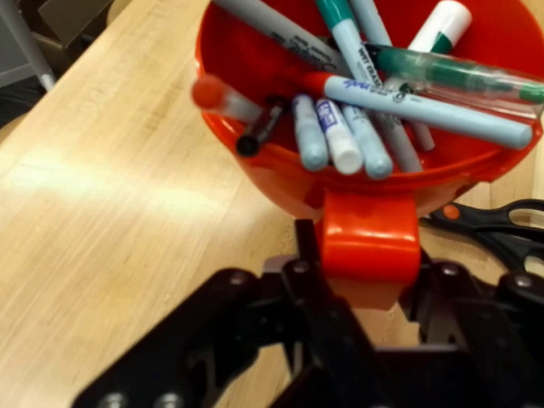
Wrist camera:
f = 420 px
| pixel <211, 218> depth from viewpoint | 11.9 in. |
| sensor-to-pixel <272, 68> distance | 8.0 in. |
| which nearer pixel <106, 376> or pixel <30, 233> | Pixel <106, 376>. |
